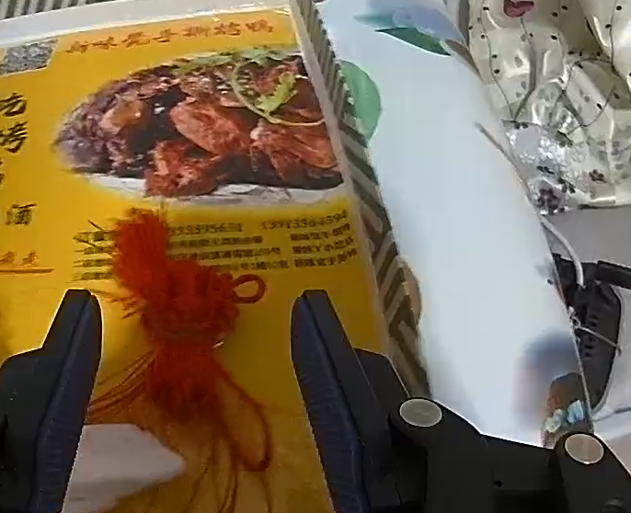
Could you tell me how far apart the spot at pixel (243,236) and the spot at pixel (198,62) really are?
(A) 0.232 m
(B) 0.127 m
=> B
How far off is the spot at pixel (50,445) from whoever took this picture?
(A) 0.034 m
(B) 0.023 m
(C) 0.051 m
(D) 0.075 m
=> D
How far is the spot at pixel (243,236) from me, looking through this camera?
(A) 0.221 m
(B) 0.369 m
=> A
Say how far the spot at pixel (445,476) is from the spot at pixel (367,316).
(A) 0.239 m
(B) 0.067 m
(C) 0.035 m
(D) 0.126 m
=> D
